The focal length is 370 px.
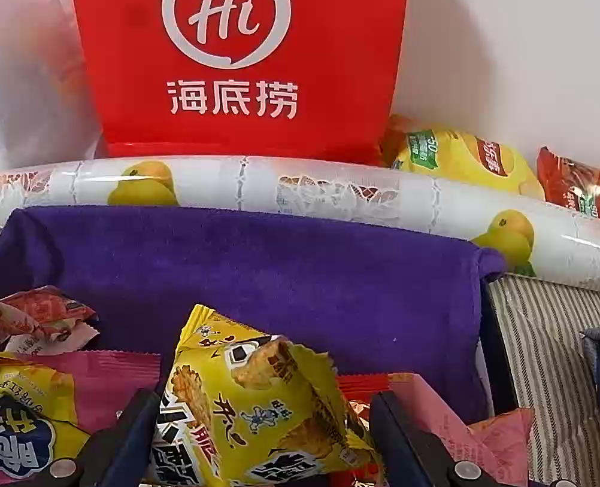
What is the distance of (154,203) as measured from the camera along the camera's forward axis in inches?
8.96

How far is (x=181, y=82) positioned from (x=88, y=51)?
0.08 metres

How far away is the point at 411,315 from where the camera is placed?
8.39 inches

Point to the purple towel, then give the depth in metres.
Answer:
(288,276), 0.228 metres

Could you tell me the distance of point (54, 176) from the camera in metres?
0.23

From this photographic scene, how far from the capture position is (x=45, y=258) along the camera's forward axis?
0.22 meters

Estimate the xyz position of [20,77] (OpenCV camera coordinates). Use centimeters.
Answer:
(-21.4, -14.5, 21.0)

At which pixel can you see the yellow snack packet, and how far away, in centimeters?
(252,408), 9.3 centimeters

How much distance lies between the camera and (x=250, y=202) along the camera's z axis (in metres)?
0.23

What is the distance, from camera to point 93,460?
0.07 m

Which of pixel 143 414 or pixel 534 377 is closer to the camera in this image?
pixel 143 414

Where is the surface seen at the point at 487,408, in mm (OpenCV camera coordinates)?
(101, 82, 162)

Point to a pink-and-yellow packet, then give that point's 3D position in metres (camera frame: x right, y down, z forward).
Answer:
(19, 432), at (-0.101, 0.065, 0.091)

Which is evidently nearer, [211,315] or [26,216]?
[211,315]

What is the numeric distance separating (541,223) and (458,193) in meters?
0.07

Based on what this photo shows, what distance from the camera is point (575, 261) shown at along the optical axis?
0.23 metres

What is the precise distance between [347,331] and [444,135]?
20.2cm

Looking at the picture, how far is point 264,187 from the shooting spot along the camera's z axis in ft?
0.73

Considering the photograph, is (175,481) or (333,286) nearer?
(175,481)

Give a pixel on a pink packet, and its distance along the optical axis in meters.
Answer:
[462, 440], 0.099 meters

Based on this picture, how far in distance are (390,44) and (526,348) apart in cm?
21.8
